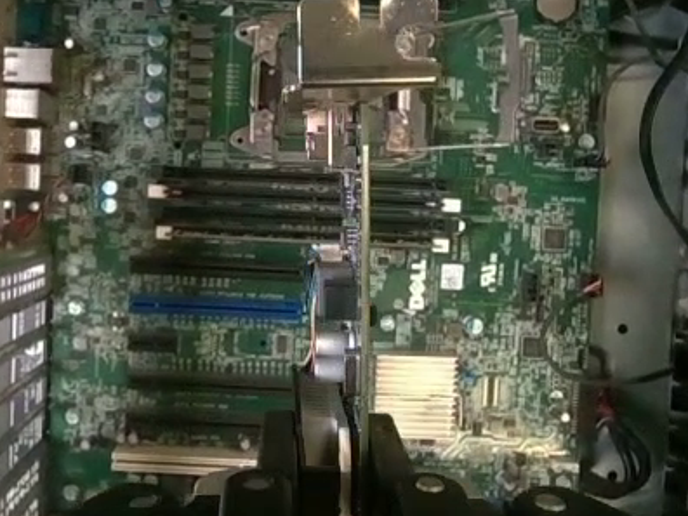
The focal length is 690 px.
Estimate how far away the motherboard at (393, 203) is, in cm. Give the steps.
True span ~ 28.6 cm
Edges: (47, 209), (596, 200)
Span in pixels = sqrt((596 - 47)**2 + (209 - 200)**2) = 549 px
Depth = focal length * true span / span in pixels = 690 * 28.6 / 549 = 35.9 cm
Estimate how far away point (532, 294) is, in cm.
35.0
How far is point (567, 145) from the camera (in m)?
0.351
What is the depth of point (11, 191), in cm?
34.1
